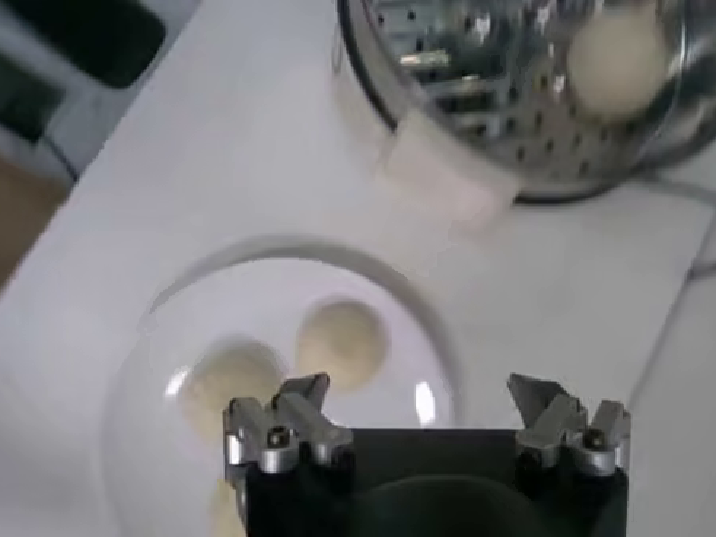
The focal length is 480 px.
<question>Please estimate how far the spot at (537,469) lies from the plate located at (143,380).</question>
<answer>Just about 37.3 centimeters.</answer>
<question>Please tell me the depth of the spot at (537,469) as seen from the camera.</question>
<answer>Depth: 14.0 centimeters.</answer>
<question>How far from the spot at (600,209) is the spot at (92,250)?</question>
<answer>About 49.0 centimeters.</answer>
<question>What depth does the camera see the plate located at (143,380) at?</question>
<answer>42.5 centimeters from the camera.</answer>
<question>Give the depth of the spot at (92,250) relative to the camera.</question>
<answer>43.3 centimeters or so.</answer>
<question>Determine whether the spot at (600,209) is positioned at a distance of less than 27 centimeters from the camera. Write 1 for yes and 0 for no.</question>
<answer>0</answer>
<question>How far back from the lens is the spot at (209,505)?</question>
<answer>42.0 centimeters or so.</answer>
